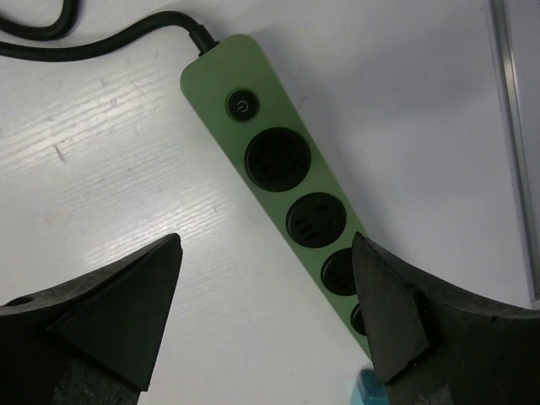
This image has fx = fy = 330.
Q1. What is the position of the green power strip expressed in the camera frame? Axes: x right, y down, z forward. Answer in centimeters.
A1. (-2.3, -5.7, 16.6)

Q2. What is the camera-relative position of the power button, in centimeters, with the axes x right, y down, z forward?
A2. (-1.7, -4.9, 16.8)

